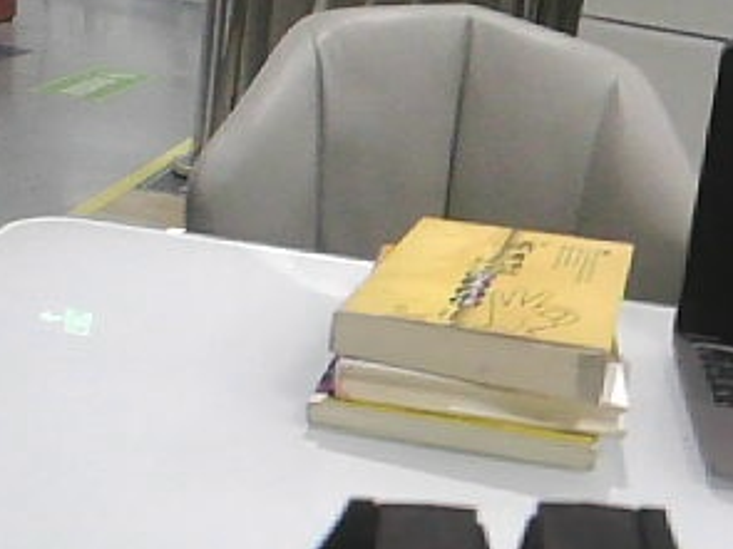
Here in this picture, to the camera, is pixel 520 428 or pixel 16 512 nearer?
pixel 16 512

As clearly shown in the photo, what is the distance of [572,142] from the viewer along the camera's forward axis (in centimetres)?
117.9

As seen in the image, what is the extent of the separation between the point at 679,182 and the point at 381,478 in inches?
24.80

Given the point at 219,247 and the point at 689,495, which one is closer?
the point at 689,495

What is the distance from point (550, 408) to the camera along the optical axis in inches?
24.64

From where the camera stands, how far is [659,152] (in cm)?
114.3

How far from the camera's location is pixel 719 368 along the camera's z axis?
2.508 feet

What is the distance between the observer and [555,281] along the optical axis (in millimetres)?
711

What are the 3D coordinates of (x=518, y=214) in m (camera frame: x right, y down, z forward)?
(0.149, -0.059, 1.194)

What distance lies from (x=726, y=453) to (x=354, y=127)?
618 mm

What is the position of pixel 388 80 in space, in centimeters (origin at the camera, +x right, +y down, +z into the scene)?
(2.2, -18.6, 118.6)

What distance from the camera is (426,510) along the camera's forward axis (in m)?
0.112

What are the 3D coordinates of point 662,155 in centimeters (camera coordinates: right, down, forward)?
(28.1, -11.4, 114.2)

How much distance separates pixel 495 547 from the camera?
545 millimetres

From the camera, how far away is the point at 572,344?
61.2cm

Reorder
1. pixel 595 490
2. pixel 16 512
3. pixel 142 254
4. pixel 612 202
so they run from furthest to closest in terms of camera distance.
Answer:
1. pixel 612 202
2. pixel 142 254
3. pixel 595 490
4. pixel 16 512

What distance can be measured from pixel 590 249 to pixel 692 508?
0.232 meters

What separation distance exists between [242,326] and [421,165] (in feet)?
1.506

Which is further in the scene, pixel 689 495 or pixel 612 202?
pixel 612 202

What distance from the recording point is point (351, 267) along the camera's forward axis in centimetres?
90.9

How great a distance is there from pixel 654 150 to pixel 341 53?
12.30 inches

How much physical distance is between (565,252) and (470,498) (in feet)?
0.786

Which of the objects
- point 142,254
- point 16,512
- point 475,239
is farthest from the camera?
point 142,254
